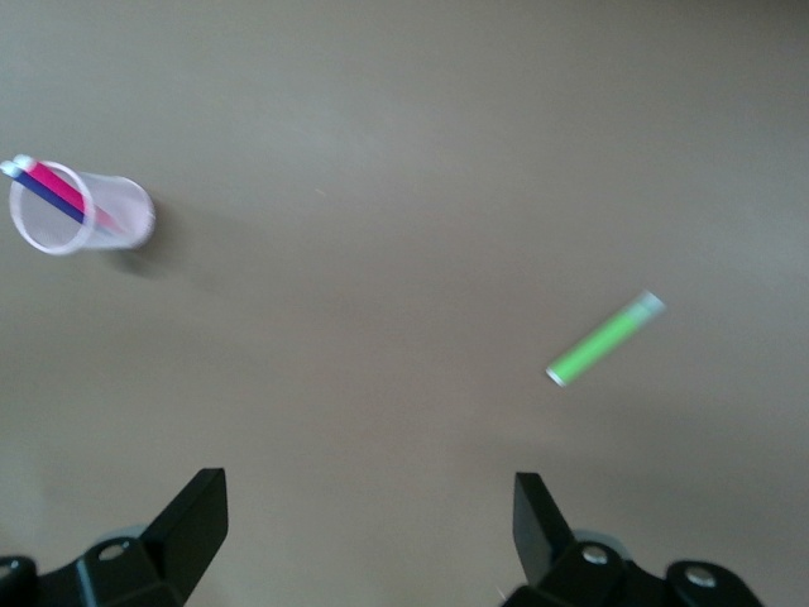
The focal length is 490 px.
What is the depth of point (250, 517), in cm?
60.7
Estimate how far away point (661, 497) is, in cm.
52.2
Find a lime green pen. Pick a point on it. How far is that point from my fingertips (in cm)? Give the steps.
Where the fingertips would meet: pixel (375, 483), depth ≈ 16.4 cm
Lime green pen: pixel (616, 329), depth ≈ 49.8 cm
Forward = object depth - fingertip depth = 49.8 - 16.4 = 33.4 cm
Right of the fingertips ≈ 22.4 cm
Down from the fingertips ≈ -3.5 cm
Total distance = √(forward² + right² + down²) = √(33.4² + 22.4² + (-3.5)²) = 40.4 cm
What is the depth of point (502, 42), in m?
0.488
